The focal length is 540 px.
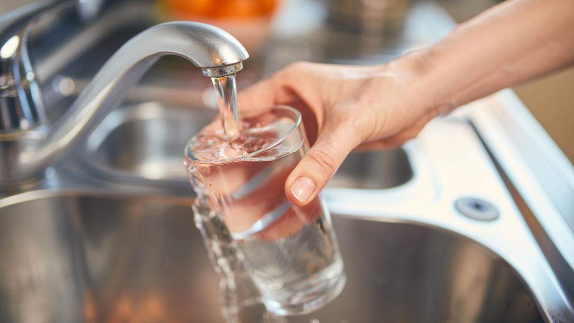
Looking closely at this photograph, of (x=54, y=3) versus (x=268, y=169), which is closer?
(x=268, y=169)

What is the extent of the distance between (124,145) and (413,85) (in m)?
0.52

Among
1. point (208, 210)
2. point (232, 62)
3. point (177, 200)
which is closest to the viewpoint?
point (232, 62)

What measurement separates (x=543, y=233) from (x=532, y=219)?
28mm

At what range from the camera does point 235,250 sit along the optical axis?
56cm

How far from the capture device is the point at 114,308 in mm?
672

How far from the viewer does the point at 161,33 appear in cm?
45

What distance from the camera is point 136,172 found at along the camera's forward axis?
916 millimetres

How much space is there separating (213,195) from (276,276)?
0.10 metres

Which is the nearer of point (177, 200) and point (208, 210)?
point (208, 210)

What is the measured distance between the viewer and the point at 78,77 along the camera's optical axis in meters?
0.95

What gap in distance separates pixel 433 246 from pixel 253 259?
0.74 feet

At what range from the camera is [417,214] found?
24.2 inches

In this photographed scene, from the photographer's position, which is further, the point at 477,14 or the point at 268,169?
the point at 477,14

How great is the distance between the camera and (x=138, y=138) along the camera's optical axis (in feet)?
3.00

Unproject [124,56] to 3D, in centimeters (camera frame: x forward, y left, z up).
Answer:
(49, 15, 10)

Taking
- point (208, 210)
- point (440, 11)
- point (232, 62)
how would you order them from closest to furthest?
point (232, 62) < point (208, 210) < point (440, 11)

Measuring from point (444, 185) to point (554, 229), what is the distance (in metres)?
0.14

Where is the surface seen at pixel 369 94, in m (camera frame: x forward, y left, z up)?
(0.56, -0.08, 0.07)

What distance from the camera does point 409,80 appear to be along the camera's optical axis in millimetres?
592

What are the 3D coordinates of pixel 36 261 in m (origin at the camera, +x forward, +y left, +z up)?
(0.64, 0.30, -0.12)

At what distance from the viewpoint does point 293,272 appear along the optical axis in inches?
19.6

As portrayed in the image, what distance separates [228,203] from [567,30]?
0.41 m
